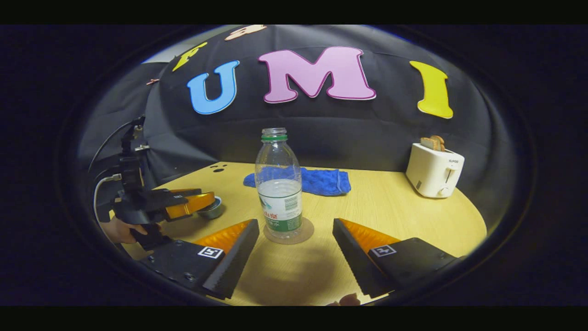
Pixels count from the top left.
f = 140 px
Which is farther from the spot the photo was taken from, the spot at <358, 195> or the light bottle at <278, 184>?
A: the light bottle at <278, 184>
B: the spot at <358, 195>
B: the spot at <358, 195>
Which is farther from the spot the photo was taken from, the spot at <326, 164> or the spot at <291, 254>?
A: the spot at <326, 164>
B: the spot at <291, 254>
A: the spot at <326, 164>
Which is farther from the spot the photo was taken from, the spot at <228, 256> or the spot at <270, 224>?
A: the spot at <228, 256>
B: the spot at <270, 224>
B: the spot at <270, 224>
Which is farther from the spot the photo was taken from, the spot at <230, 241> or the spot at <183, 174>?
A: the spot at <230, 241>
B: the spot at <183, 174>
B: the spot at <183, 174>
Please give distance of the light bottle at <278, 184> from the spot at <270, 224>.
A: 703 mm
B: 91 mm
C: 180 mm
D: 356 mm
B: 91 mm
